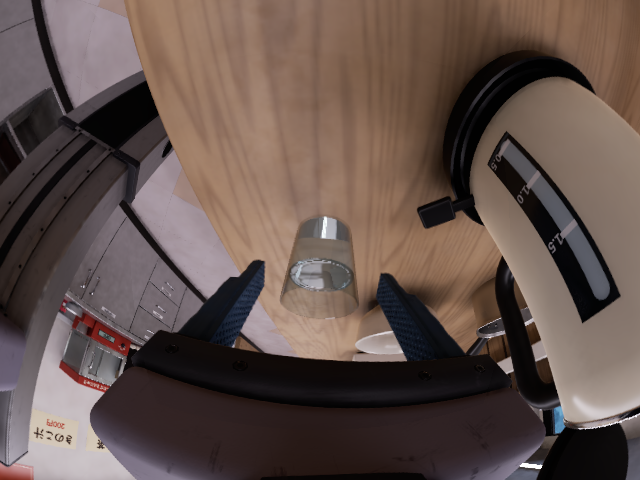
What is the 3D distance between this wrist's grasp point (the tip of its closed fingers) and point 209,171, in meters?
0.15

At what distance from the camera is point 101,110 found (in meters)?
0.28

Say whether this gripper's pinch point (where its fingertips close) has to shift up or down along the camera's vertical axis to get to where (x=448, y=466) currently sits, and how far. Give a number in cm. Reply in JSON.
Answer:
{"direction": "down", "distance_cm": 1.6}

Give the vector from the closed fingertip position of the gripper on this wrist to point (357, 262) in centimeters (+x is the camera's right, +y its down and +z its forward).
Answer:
(4.6, -0.6, 10.1)

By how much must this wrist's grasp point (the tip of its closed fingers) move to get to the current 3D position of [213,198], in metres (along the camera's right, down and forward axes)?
(-0.114, -0.078, 0.030)

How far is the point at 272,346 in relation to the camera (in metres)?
4.05

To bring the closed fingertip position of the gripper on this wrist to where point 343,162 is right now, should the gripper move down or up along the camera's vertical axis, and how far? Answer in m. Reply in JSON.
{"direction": "up", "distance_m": 0.100}

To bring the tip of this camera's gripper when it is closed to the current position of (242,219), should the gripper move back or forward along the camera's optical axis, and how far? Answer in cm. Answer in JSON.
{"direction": "forward", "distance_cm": 5.2}

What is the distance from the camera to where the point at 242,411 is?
0.05 meters

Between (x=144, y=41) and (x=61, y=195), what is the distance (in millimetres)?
272

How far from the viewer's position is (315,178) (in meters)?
0.21

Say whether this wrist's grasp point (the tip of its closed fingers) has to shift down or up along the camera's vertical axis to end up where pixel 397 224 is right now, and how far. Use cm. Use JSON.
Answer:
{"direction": "up", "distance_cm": 5.1}

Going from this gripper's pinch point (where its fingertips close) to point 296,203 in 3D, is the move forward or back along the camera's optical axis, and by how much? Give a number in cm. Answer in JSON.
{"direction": "forward", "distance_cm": 3.0}

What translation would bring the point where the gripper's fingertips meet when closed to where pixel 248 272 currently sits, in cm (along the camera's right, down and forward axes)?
(-5.3, -1.1, -3.8)

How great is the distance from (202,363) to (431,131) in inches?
7.97

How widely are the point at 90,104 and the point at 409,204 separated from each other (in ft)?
1.91

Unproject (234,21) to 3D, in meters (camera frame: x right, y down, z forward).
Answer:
(-0.057, -0.145, 0.107)

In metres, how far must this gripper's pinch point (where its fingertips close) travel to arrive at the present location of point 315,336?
0.42

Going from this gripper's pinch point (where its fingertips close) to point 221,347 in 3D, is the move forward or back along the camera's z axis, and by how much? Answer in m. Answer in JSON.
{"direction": "back", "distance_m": 0.135}

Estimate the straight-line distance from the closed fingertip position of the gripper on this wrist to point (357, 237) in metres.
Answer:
0.08
